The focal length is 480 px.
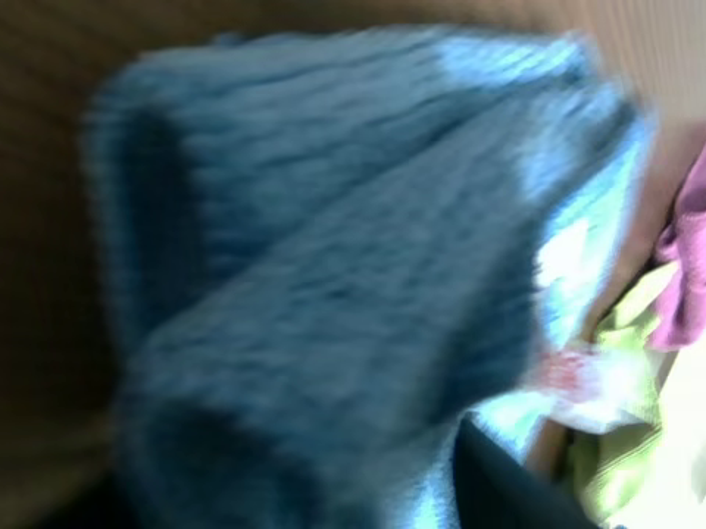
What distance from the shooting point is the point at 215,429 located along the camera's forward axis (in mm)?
62

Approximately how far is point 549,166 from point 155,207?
81mm

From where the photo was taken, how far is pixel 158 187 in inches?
2.57

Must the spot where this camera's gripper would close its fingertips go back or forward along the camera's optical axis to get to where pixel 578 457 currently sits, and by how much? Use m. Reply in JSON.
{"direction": "forward", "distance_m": 0.297}

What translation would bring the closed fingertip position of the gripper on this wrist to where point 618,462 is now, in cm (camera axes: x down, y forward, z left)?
(10.6, 25.4, -19.5)

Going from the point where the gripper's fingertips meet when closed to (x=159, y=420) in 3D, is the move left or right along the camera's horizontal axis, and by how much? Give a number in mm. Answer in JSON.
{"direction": "left", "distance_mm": 18}

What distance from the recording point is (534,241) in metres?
0.09

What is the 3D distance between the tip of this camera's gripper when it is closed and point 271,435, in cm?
3.5

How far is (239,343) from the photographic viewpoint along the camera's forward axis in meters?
0.06

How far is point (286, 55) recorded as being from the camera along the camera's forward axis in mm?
74

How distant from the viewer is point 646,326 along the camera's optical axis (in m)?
0.42

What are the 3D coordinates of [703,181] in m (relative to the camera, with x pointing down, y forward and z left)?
(-0.068, 0.408, -0.285)

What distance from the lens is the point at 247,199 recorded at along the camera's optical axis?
0.224 feet

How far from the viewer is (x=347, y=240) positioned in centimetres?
7.5

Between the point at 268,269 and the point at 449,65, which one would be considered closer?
the point at 268,269

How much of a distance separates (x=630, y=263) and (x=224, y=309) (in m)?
0.37

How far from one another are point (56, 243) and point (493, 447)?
0.07 meters

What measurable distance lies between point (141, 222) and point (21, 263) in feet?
0.05

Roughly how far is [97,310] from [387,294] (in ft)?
0.15

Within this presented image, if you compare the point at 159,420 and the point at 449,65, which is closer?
the point at 159,420

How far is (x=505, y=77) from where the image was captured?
0.350 ft

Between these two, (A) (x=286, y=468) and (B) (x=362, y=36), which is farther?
(B) (x=362, y=36)

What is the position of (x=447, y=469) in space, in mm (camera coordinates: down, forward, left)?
(33, 78, -15)

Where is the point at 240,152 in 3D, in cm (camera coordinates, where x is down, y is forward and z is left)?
(-1.6, 6.7, 1.6)
